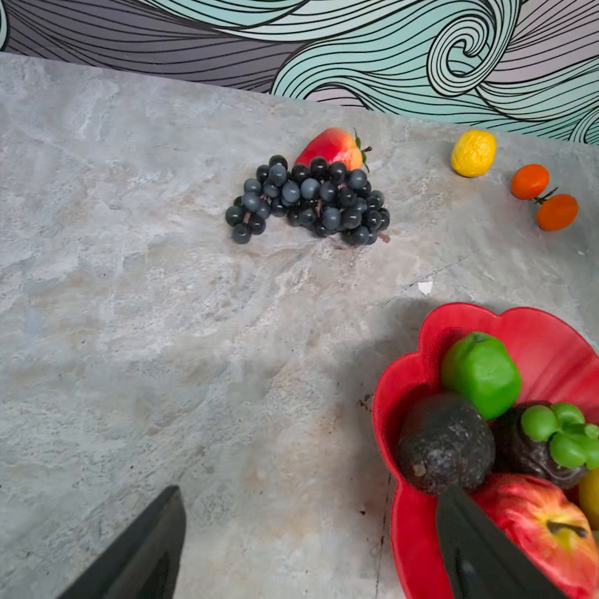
the depth move for the apple at (526,505) to reach the fruit bowl at (560,365), relative to the camera, is farther
Considering only the image's vertical axis, the way the apple at (526,505) lies from the fruit bowl at (560,365) is down.
to get centred horizontally in the frame, the apple at (526,505) needs to go left.
To avoid the fruit bowl at (560,365), the gripper should sidestep left.
